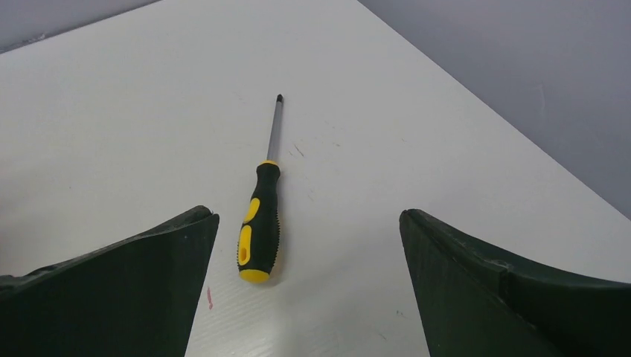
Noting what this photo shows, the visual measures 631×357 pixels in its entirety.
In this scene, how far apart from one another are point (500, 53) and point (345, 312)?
0.274 meters

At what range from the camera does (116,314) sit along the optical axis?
0.245 ft

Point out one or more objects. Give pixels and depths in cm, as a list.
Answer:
- screwdriver [260, 223]: 23.4 cm

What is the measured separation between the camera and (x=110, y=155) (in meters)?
0.324

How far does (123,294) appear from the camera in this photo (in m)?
0.078

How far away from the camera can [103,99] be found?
1.237ft

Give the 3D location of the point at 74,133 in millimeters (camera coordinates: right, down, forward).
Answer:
(-262, -48, 349)

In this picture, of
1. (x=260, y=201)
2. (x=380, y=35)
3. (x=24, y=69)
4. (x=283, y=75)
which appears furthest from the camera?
(x=24, y=69)

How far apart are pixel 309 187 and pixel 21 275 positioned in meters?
0.246

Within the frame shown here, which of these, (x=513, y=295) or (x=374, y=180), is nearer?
(x=513, y=295)

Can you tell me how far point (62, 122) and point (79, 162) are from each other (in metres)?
0.077

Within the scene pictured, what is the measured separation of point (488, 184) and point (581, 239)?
7.2 cm

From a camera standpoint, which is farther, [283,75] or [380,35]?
[380,35]

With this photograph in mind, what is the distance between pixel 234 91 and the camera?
1.187 feet

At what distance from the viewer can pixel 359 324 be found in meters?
0.213

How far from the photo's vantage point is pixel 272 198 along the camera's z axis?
10.04 inches

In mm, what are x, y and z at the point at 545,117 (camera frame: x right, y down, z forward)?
(210, -54, 286)

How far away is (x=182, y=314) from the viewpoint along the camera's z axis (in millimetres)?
113
